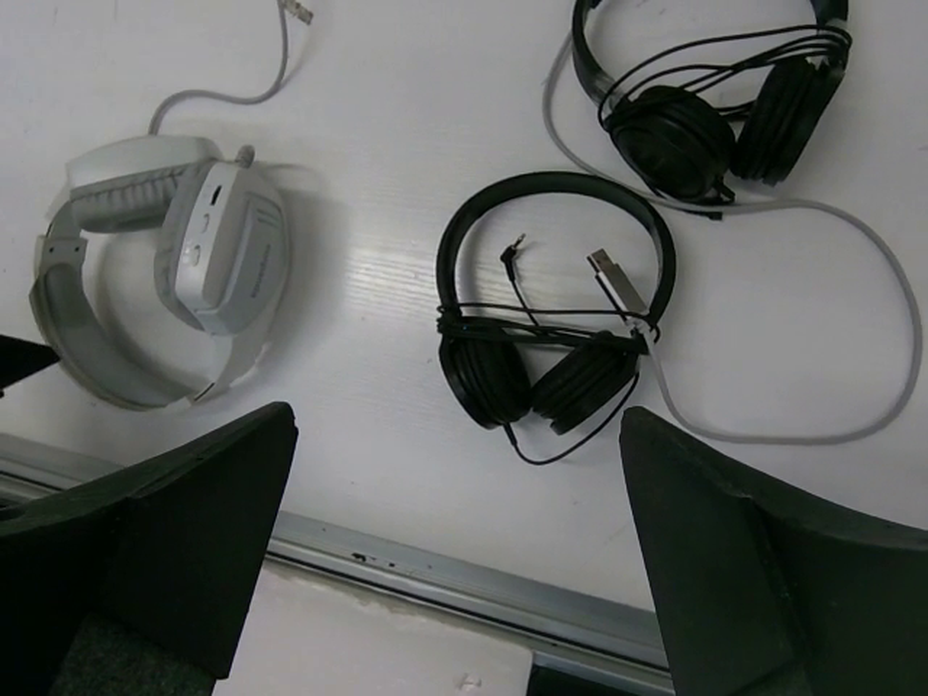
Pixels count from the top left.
Q: If one person said the headphones at pixel 218,254 is left of the loose grey lead at pixel 891,412 and another said the loose grey lead at pixel 891,412 is left of the headphones at pixel 218,254, which claim would be right, the first claim or the second claim?
A: the first claim
Q: If the photo were flipped upside down, which of the headphones at pixel 218,254 or the loose grey lead at pixel 891,412 would end up nearer the bottom edge?
A: the headphones
Q: If the headphones at pixel 218,254 is tapped gently on its left side as the camera sees it, so it shifts a bit, are the loose grey lead at pixel 891,412 and the headphones at pixel 218,254 closer together or further apart afterwards?
A: closer together
